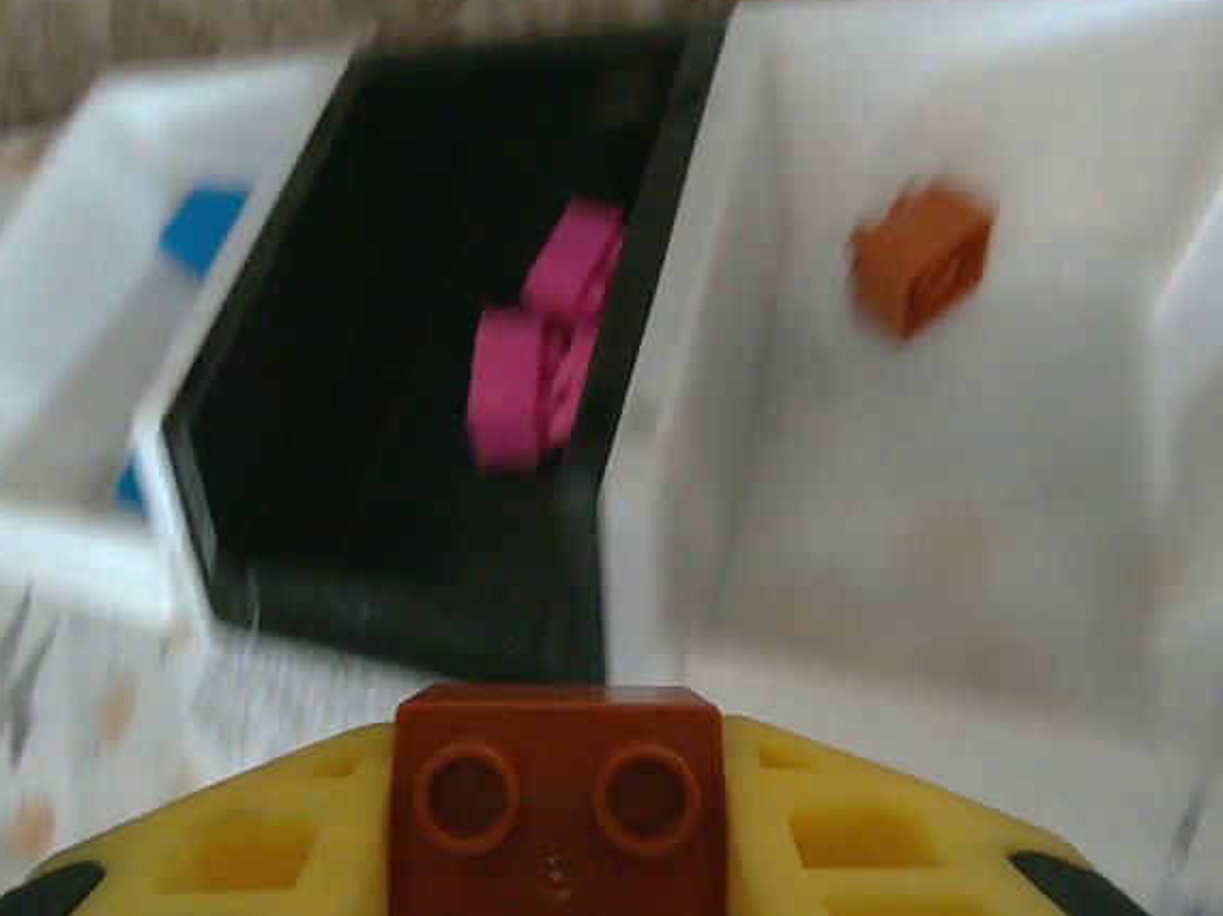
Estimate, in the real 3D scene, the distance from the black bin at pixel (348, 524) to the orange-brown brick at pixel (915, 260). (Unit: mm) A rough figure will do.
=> 183 mm
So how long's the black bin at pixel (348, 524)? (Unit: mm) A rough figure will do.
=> 175 mm
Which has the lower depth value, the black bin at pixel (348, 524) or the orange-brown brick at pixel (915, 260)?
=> The orange-brown brick
